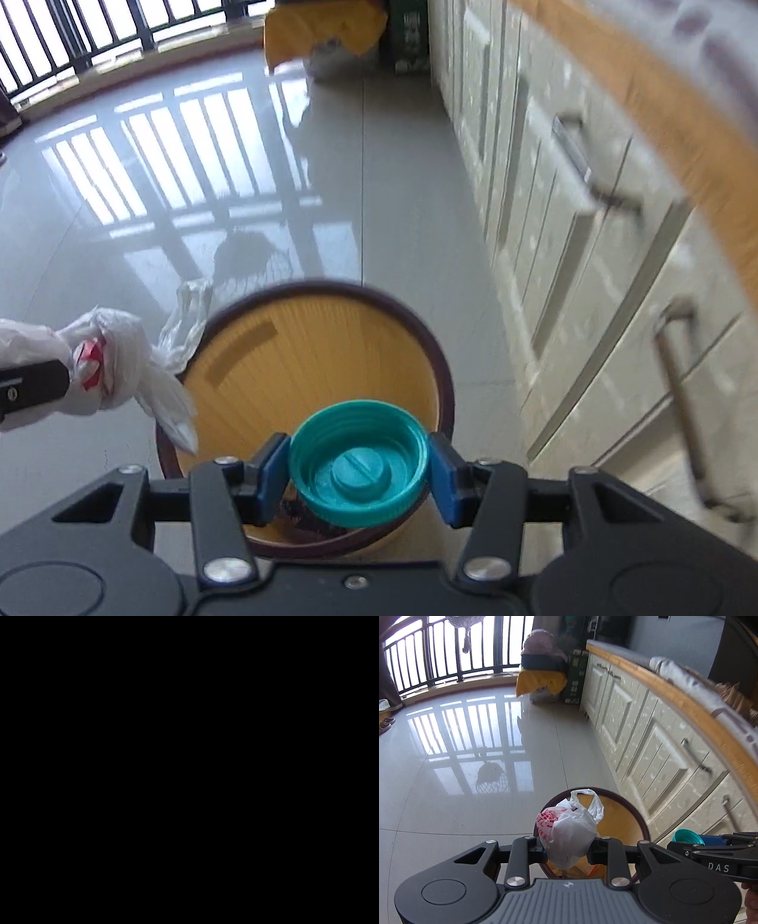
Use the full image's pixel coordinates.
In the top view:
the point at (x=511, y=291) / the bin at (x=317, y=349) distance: 9.5 in.
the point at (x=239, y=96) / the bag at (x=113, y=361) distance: 51.4 in.
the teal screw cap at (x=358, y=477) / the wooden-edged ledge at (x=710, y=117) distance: 6.0 in.
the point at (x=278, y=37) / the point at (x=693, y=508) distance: 51.0 in.
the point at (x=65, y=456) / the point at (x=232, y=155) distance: 31.0 in.
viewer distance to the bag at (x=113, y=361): 7.7 in.
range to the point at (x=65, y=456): 22.4 in.
